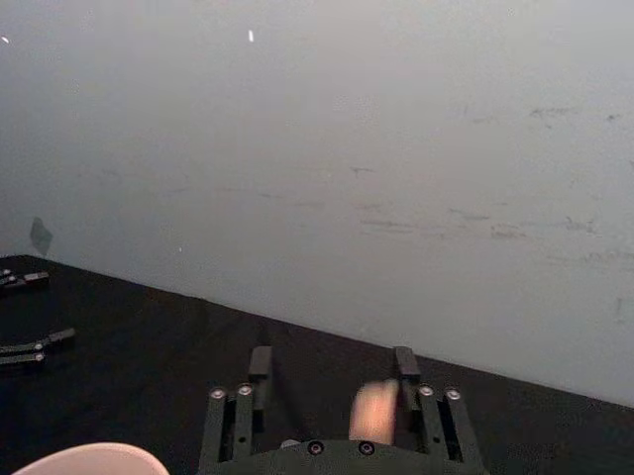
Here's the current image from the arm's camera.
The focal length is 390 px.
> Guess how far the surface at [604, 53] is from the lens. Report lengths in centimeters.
31.8
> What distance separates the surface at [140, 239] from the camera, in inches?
24.3
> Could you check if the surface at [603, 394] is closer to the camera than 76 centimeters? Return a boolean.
true
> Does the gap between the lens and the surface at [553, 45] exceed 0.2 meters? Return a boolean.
true
